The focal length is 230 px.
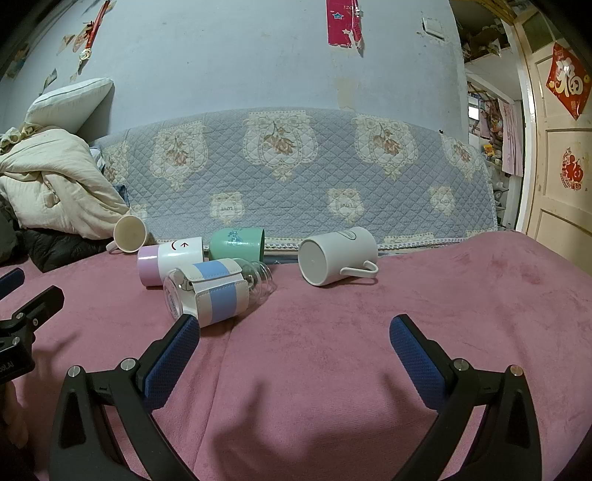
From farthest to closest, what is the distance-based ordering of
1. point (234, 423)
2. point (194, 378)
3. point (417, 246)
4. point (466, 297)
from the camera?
point (417, 246) → point (466, 297) → point (194, 378) → point (234, 423)

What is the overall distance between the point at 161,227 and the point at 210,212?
14.3 centimetres

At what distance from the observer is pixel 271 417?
5.25 inches

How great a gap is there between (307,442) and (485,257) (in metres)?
0.460

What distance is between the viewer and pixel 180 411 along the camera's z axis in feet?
0.419

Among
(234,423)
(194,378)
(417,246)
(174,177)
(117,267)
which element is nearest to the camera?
(234,423)

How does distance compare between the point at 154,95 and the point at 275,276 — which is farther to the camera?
the point at 154,95

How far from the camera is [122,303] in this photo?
24.7cm

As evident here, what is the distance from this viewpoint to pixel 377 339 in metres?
0.213

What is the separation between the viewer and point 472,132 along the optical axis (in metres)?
1.766

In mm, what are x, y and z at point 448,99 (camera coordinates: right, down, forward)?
(555, -523, 572)

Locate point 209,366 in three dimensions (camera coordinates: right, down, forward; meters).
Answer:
(-0.085, 0.122, 0.186)

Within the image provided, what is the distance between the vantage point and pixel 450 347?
0.188 metres

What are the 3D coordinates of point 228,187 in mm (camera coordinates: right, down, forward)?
(-170, -135, 550)

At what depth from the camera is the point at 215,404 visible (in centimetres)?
14.2

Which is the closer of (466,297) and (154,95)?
(466,297)

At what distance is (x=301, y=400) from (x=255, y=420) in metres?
0.040

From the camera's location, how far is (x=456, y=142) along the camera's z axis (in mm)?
556

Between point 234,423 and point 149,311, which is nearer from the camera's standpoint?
point 234,423

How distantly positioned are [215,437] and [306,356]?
11.6 cm

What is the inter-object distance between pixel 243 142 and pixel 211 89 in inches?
10.59

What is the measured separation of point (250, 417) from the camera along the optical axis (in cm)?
13.2

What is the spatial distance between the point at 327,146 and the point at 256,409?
564mm
